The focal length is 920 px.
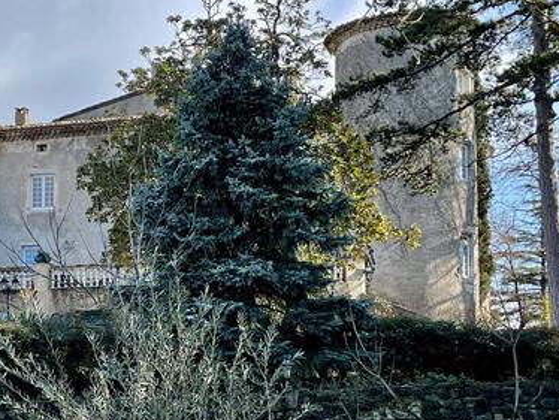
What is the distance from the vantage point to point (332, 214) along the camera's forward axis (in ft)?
53.4

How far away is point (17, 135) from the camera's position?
34.4 m

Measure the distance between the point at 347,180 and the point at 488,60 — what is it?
4.94 m

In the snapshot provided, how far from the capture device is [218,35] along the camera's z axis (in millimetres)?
24166

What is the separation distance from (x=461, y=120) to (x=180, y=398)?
1056 inches

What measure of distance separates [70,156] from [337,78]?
1010 centimetres

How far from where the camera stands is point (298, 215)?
15817 mm

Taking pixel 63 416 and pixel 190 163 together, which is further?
pixel 190 163

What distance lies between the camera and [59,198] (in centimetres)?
3353

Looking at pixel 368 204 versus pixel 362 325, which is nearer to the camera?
pixel 362 325

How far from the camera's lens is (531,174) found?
2594cm

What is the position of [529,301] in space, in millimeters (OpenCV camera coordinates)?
(11188, 4143, 42519)

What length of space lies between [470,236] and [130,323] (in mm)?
24775

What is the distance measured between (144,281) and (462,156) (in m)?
21.8

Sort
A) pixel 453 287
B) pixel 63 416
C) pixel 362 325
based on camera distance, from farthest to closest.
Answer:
pixel 453 287, pixel 362 325, pixel 63 416

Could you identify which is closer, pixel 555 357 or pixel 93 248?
pixel 555 357

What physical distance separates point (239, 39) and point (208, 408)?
34.1ft

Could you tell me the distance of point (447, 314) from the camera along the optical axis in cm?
2992

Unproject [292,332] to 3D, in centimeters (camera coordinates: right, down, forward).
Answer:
(21, 208, 1562)

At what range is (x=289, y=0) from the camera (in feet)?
81.1

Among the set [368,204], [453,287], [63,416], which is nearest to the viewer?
[63,416]

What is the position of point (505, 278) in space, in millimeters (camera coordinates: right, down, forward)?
(10772, 3338, 45252)

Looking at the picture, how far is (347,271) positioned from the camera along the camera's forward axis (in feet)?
88.0
